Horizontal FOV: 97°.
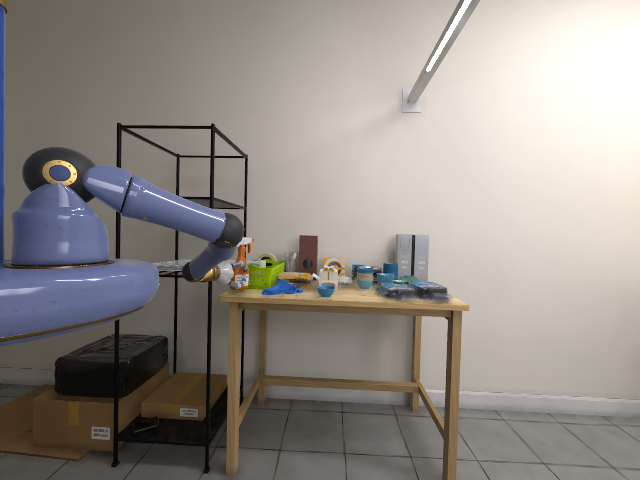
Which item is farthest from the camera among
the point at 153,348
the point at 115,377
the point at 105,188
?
the point at 153,348

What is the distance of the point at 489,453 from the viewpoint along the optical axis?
1.32m

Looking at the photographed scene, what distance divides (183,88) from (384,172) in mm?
1329

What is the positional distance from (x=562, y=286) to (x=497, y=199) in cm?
63.0

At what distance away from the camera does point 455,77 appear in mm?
1642

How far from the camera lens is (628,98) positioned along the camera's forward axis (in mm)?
1599

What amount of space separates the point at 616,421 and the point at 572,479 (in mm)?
715

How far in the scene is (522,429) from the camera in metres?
1.49

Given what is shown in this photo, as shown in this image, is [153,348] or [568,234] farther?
[568,234]

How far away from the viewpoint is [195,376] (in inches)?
62.27

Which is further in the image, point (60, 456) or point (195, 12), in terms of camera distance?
point (195, 12)

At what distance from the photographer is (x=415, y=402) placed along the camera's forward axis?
1605mm

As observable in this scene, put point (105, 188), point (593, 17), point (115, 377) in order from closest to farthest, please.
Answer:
point (105, 188) < point (115, 377) < point (593, 17)

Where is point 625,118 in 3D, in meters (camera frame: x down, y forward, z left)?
(-0.693, 1.601, -1.741)

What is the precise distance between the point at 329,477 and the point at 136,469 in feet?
2.66

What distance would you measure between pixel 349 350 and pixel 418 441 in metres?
0.55

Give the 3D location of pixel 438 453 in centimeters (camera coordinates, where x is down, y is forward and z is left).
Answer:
(99.6, 131.1, -55.3)

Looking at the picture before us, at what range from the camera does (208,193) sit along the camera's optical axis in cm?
172.6

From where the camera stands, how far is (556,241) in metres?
1.63

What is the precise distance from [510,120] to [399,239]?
963 millimetres

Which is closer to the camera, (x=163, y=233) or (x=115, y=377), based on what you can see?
(x=115, y=377)

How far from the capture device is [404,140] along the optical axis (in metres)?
1.66

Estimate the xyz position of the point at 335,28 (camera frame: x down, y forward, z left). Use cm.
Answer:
(-125.7, 167.0, -9.2)
